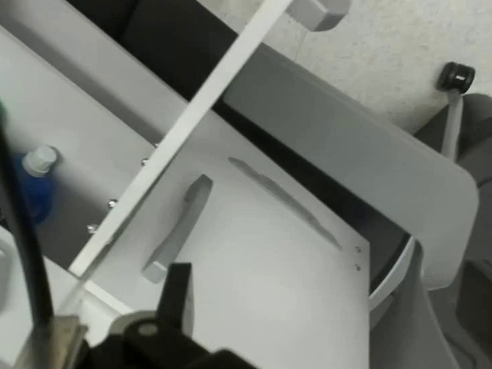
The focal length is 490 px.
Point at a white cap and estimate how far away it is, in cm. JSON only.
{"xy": [37, 163], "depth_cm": 45.6}
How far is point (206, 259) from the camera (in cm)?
38.4
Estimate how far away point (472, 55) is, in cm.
92.1
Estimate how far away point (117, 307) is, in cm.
31.1
